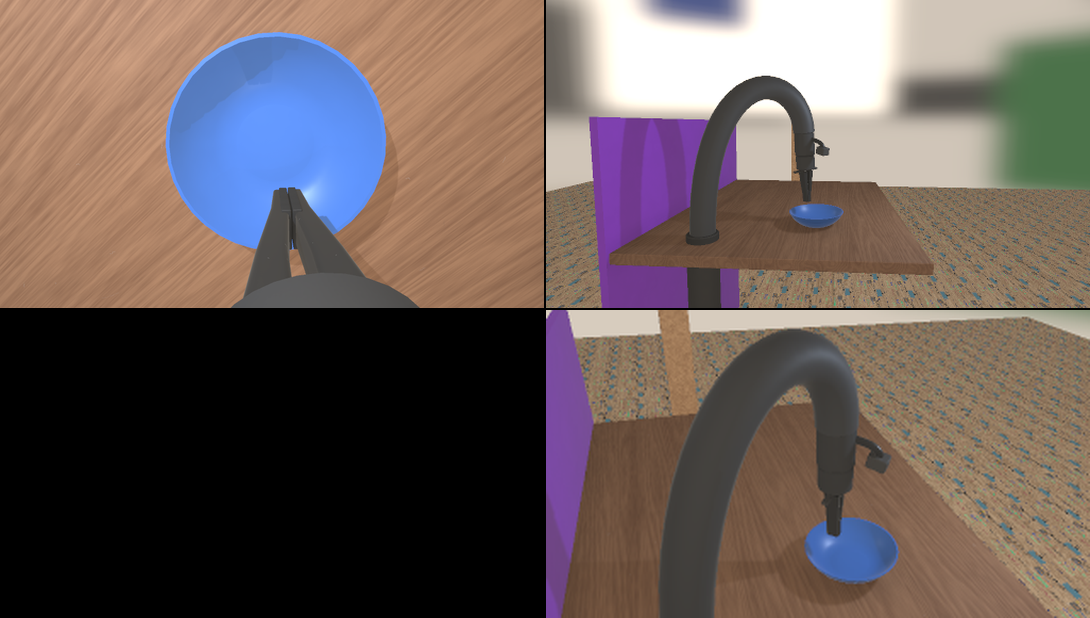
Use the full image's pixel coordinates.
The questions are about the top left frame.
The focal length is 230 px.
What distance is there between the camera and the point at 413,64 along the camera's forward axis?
21.7 centimetres

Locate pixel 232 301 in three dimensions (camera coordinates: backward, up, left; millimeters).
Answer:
(-266, -168, 46)

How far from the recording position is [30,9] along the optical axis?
220 mm

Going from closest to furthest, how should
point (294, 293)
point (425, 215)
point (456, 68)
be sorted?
point (294, 293) < point (456, 68) < point (425, 215)

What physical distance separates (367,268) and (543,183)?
0.192 m

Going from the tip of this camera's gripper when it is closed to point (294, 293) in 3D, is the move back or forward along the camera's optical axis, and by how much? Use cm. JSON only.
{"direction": "back", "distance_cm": 12.0}

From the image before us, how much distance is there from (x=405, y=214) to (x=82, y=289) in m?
0.370

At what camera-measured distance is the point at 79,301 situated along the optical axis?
0.273 metres

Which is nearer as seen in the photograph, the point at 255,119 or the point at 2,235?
the point at 255,119

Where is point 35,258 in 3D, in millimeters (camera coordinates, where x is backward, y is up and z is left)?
(-265, -118, 268)

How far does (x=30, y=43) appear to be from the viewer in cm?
22.5

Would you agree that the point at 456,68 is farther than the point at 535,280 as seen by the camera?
No

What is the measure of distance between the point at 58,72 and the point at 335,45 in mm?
269

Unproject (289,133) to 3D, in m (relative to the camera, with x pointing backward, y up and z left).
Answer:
(-0.227, 0.020, -0.017)

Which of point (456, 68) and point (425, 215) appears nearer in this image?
point (456, 68)

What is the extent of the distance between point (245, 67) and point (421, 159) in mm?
191

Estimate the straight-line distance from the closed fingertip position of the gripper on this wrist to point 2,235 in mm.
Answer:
331

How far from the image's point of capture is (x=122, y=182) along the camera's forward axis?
24.6 cm

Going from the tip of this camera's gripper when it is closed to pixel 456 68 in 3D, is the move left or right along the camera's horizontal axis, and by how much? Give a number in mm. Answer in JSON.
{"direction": "right", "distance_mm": 160}

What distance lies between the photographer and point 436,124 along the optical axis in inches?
8.86

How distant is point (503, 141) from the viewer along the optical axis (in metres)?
0.226

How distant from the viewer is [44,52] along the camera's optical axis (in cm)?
22.6

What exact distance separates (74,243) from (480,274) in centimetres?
44.4

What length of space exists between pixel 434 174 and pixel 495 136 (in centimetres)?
6.5

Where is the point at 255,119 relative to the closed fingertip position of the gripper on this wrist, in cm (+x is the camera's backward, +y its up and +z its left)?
(-5.8, 6.9, 2.7)

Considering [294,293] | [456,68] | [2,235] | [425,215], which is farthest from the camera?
[2,235]

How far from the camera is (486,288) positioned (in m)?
0.252
